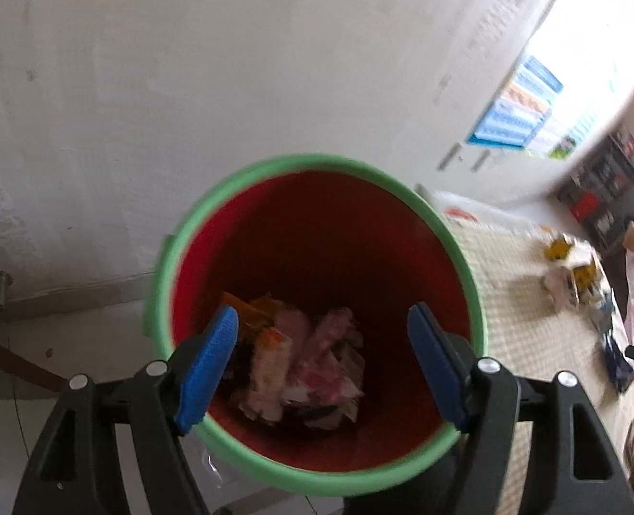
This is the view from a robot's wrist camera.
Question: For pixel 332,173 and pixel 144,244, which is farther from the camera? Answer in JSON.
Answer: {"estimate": "pixel 144,244"}

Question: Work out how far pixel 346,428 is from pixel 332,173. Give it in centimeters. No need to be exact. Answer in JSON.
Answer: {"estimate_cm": 25}

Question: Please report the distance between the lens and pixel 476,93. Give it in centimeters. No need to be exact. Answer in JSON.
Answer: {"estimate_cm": 46}

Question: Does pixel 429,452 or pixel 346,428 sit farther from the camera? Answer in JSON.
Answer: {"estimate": "pixel 346,428"}

